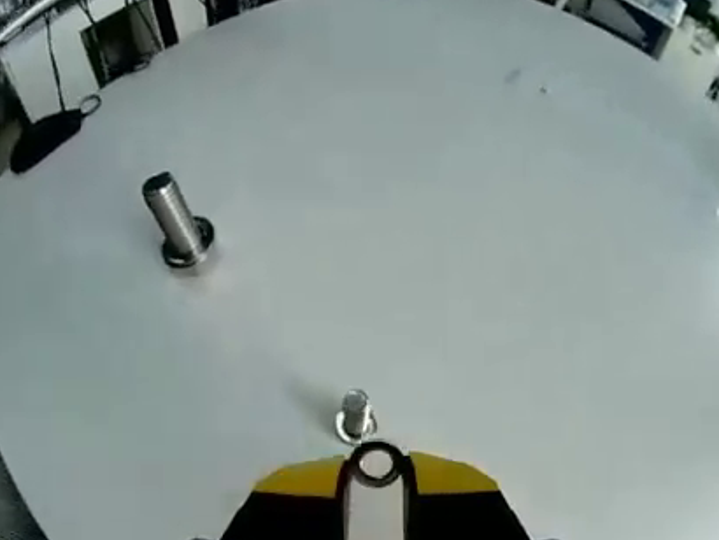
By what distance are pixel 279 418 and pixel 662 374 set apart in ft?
0.815

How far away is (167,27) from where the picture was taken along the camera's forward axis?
0.586 m

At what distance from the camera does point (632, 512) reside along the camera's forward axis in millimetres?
137

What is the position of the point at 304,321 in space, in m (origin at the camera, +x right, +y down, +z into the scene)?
(-0.031, 0.029, 0.203)

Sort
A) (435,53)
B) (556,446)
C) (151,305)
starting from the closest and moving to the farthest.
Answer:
(556,446) → (151,305) → (435,53)

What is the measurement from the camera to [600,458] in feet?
0.518

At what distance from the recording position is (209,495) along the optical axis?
149 millimetres

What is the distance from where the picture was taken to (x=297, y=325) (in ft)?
0.661

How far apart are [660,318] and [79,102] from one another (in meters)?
0.691

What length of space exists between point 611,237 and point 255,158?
11.37 inches

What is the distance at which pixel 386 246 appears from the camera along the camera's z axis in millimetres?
232

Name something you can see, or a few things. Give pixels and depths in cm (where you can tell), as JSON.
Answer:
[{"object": "slim threaded steel stud", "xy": [355, 414], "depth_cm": 12.9}, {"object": "small metal ring washer", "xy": [377, 465]}]

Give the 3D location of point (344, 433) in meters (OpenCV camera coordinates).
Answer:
(-0.007, 0.080, 0.169)

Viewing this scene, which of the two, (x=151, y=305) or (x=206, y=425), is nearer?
(x=206, y=425)

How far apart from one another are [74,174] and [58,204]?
0.130 feet

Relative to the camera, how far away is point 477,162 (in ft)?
0.918

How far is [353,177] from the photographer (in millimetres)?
264

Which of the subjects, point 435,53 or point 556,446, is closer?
point 556,446
